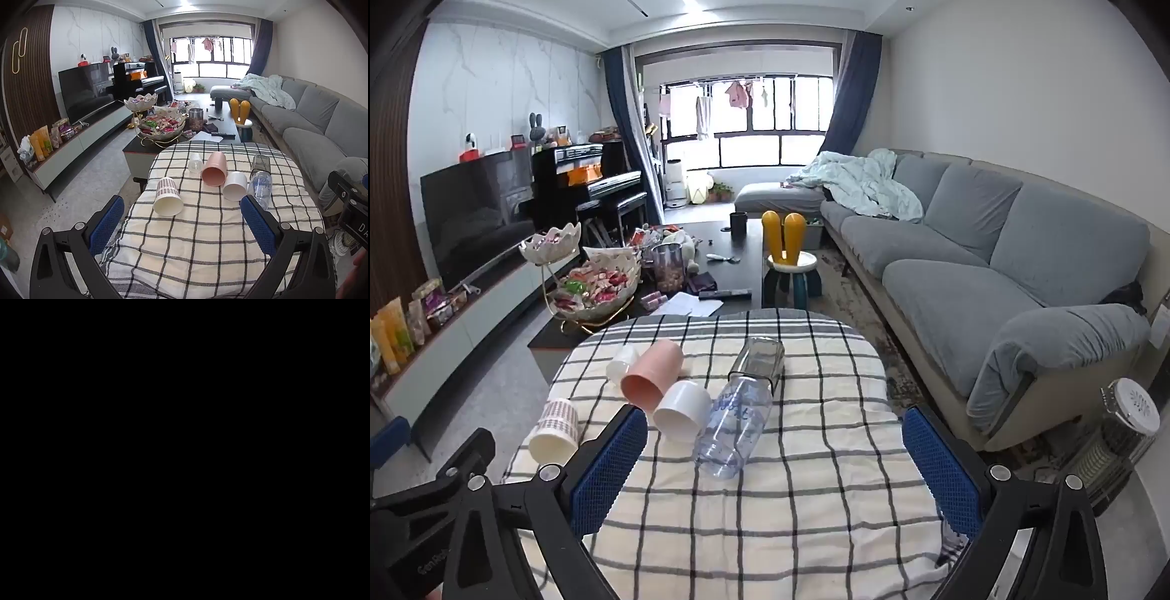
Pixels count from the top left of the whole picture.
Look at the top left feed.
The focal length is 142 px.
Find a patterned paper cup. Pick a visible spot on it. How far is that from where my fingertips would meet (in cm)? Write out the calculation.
Where the fingertips would meet: at (181, 193), depth: about 13.1 cm
Patterned paper cup: at (167, 199), depth: about 31.4 cm
Forward = object depth - fingertip depth = 31.4 - 13.1 = 18.3 cm
Right of the fingertips: about -3.4 cm
Down from the fingertips: about 6.4 cm
Distance = sqrt(forward^2 + right^2 + down^2) = sqrt(18.3^2 + (-3.4)^2 + 6.4^2) = 19.7 cm
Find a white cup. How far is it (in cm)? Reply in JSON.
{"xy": [236, 185], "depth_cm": 33.6}
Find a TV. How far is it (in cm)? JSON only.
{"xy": [85, 92], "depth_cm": 142.9}
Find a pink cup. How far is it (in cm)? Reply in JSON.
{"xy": [215, 169], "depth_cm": 40.4}
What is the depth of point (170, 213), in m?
0.338
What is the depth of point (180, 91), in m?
4.434
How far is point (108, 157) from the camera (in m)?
1.490
